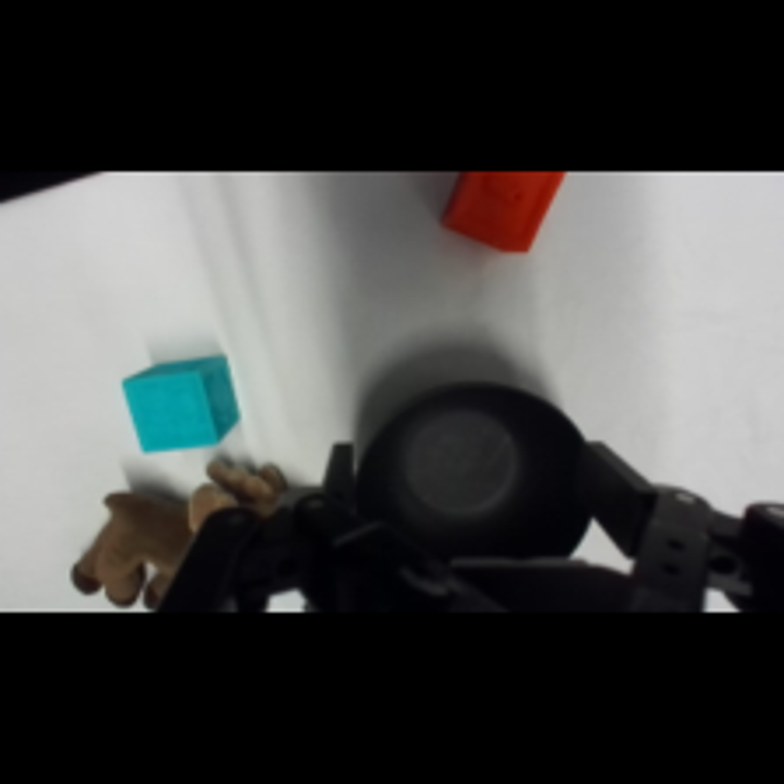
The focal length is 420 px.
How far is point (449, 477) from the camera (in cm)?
36.0
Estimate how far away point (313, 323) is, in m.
0.331
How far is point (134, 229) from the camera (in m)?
0.312
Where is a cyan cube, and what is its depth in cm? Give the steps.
Pixel: (176, 407)
Opposite edges: (175, 367), (189, 446)
Size in the image = √((189 − 175)² + (446 − 367)²) = 80 px
Real size ≈ 5.8 cm
Depth = focal length × real size ÷ size in the image = 420 × 5.8 ÷ 80 = 30.4 cm
